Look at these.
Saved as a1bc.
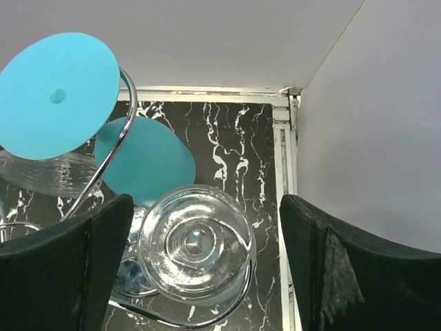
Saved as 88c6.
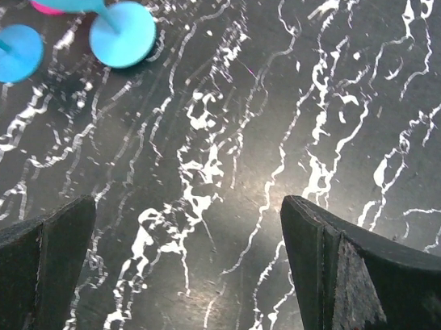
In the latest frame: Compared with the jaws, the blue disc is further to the left in the image.
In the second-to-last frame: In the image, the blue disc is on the left.
